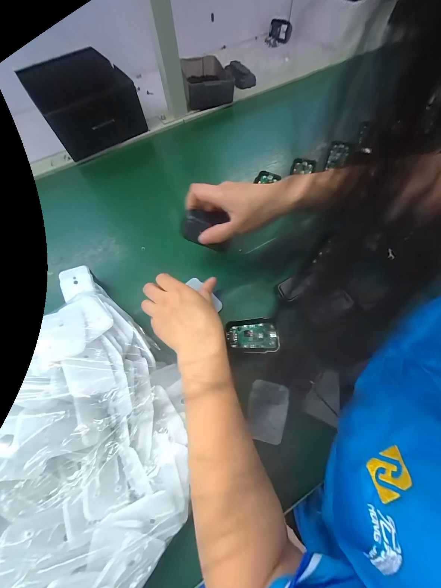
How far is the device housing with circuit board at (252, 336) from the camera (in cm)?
28.2
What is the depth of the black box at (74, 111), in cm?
47.7
